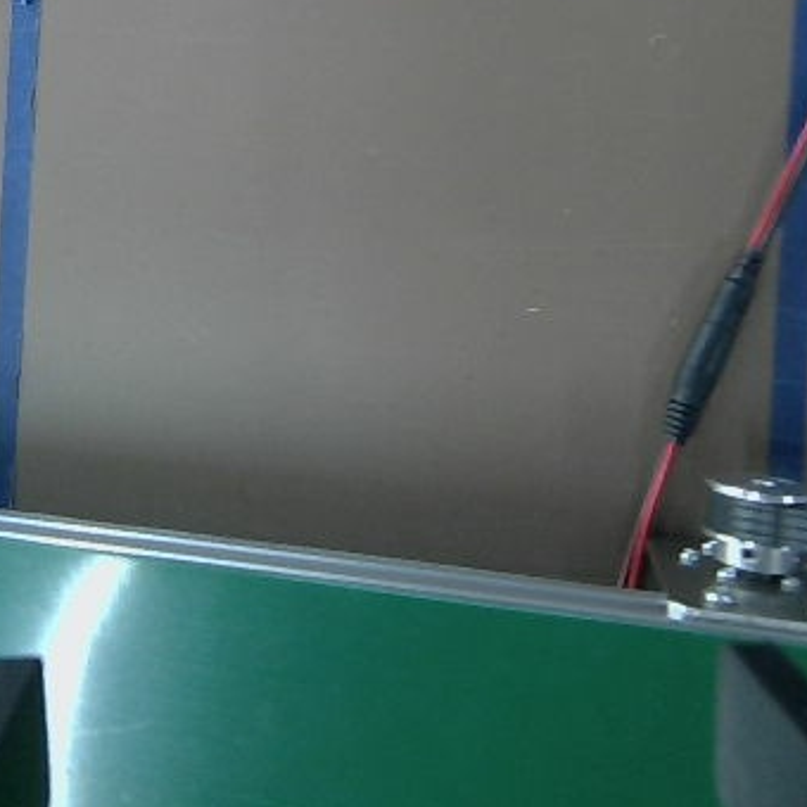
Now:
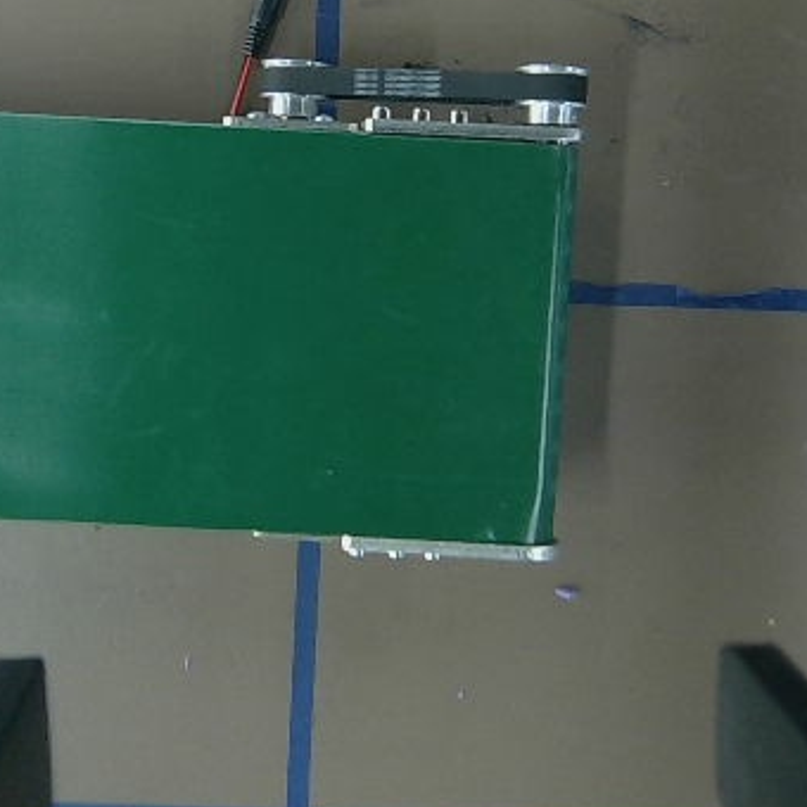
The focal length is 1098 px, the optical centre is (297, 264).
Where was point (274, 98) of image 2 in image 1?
[729, 544]
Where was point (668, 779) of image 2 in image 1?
out of view
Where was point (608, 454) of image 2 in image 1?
out of view
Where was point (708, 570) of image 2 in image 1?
out of view
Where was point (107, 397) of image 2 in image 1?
out of view
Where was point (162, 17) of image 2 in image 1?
[541, 376]
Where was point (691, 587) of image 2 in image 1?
out of view
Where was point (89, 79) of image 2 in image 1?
[433, 457]
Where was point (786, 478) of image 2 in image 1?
out of view
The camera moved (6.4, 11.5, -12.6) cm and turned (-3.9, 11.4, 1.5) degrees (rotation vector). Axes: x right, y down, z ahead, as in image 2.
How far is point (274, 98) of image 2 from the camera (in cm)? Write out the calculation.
Match in image 1: (729, 544)
Lens distortion: small
With the camera's turn undone = (729, 544) rotated by (3.9, -11.4, -1.5) degrees = (494, 445)
Shift in y = 445 - 98 = 347 px
Pixels from centre = 445 - 264 = 181 px
Depth = (focal length × move down - pixels from centre × move ahead) / shift = (1098 × 11.5 - 181 × (-12.6)) / 347 = (12627 - (-2280.6)) / 347 = 14907.6 / 347 = 43.0 cm
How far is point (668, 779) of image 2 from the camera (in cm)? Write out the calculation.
Match in image 1: out of view, so can't triangulate
Depth ≈ 49.0 cm
